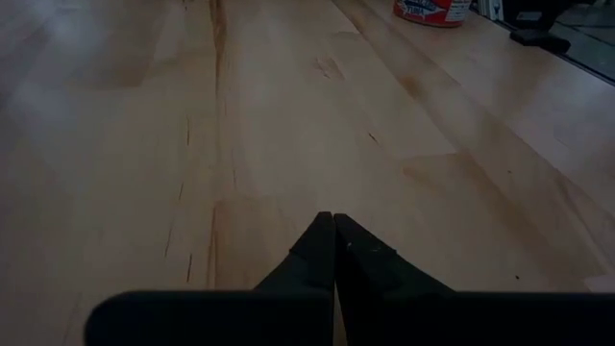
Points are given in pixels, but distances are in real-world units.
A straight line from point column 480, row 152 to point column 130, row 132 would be 7.6 in long.
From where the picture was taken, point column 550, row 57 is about 12.2 in away.
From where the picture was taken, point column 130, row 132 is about 6.4 in away.
